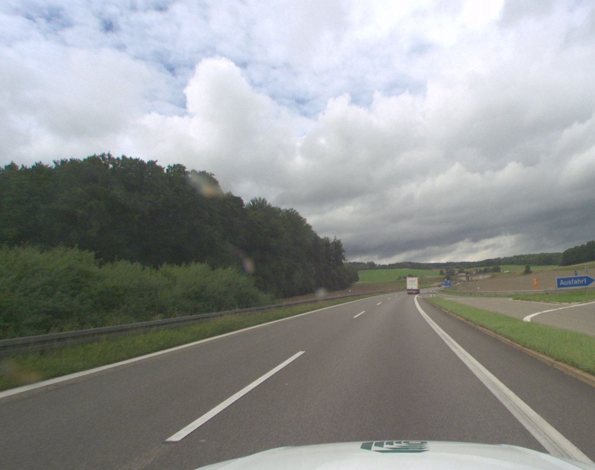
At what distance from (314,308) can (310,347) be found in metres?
20.5

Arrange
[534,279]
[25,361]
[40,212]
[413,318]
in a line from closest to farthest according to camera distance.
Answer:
[25,361] < [413,318] < [534,279] < [40,212]

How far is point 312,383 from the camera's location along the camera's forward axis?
6.48 metres

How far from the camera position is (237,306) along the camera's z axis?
65.3 ft

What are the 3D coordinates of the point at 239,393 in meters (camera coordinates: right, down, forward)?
(-0.82, 2.34, 6.20)

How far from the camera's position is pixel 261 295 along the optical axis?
23.5 m

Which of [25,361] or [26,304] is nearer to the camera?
[25,361]

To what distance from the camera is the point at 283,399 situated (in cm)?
574

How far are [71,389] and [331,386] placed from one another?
13.9ft

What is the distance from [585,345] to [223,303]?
15.4m

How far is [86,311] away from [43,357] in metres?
3.91

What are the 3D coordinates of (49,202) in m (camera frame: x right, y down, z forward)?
(-36.40, -4.18, 73.84)

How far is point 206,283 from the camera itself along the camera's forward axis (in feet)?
63.9

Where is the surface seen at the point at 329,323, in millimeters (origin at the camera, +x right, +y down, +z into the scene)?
(1528, 3966, 18442)

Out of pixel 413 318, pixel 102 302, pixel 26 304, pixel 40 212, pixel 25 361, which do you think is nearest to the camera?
pixel 25 361

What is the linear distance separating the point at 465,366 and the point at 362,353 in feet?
9.49

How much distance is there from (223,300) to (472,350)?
12741 mm

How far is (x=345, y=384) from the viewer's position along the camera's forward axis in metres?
6.27

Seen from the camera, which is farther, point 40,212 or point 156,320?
point 40,212

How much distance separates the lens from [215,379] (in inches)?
290

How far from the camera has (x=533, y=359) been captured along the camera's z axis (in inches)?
288

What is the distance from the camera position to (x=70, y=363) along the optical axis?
361 inches
